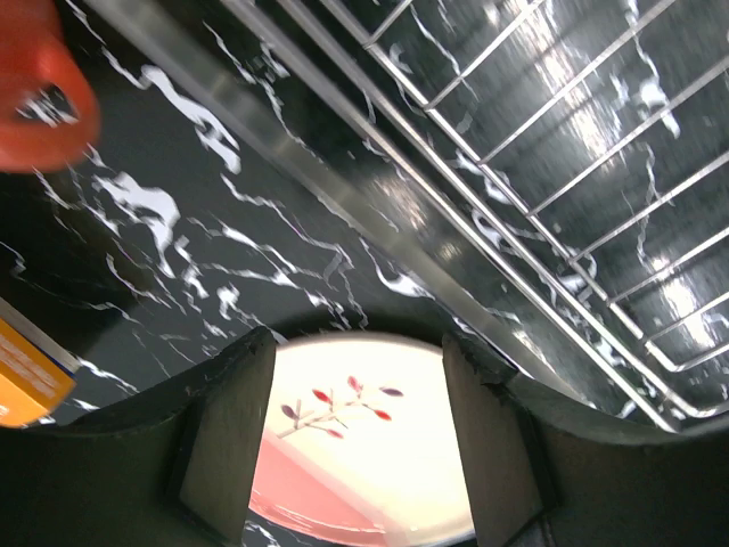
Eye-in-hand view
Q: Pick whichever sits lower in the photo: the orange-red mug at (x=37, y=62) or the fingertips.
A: the fingertips
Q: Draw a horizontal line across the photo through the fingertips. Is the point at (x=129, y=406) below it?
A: yes
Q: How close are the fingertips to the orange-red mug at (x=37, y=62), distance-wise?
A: 14.9 centimeters
